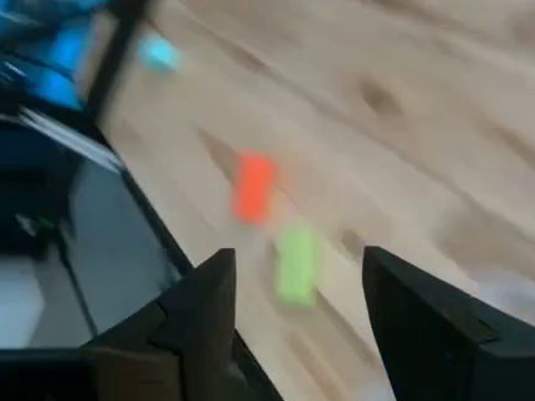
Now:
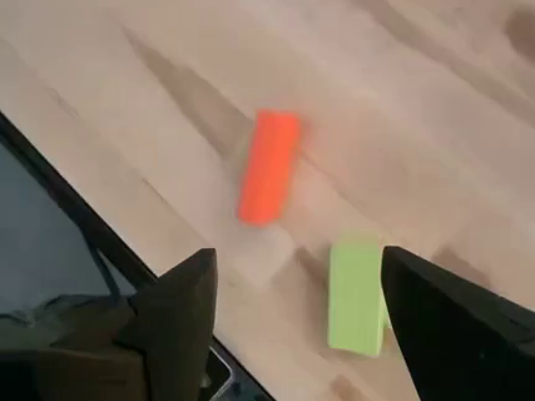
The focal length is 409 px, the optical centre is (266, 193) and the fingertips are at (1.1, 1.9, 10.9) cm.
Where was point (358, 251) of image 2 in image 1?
[297, 236]
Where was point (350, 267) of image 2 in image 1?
[293, 247]
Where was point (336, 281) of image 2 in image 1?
[285, 256]
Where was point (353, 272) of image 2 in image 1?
[295, 250]
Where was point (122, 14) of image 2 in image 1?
[197, 118]
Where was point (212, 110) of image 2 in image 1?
[230, 162]
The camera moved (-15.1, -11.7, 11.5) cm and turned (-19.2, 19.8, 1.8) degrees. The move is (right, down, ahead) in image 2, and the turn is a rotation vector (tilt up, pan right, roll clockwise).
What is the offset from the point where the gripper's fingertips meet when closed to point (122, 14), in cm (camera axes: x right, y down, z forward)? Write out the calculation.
In image 1: (197, 118)
Lens distortion: small
Corrected for the turn = (197, 118) rotated by (19.2, -19.8, -1.8) degrees = (5, -59)
Disparity in x = 5 - 122 = -117 px
Pixels from centre = 5 - 266 = -261 px
Depth = (focal length · move right - pixels from centre · move ahead) / disparity = (409 · (-15.1) - (-261) · 11.5) / (-117) = (-6175.9 - (-3001.5)) / (-117) = -3174.4 / (-117) = 27.1 cm
Right of the camera ≈ -9.7 cm
Down from the camera ≈ -12.1 cm
From the fingertips = (right, down, depth) - fingertips = (-9.7, -12.1, 27.1) - (1.1, 1.9, 10.9) = (-10.8, -14.0, 16.2) cm
Is that point where the fingertips would close? no
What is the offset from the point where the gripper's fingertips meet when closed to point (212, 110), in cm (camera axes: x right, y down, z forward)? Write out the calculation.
In image 1: (230, 162)
Lens distortion: small
Corrected for the turn = (230, 162) rotated by (19.2, -19.8, -1.8) degrees = (61, 6)
Disparity in x = 61 - 212 = -151 px
Pixels from centre = 61 - 266 = -205 px
Depth = (focal length · move right - pixels from centre · move ahead) / disparity = (409 · (-15.1) - (-205) · 11.5) / (-151) = (-6175.9 - (-2357.5)) / (-151) = -3818.4 / (-151) = 25.3 cm
Right of the camera = (x - centre x) · depth / focal length = (212 - 266) · 25.3 / 409 = -3.3 cm
Down from the camera = (y - centre y) · depth / focal length = (110 - 193) · 25.3 / 409 = -5.1 cm
From the fingertips = (right, down, depth) - fingertips = (-3.3, -5.1, 25.3) - (1.1, 1.9, 10.9) = (-4.4, -7.0, 14.4) cm
Is that point where the fingertips would close? no
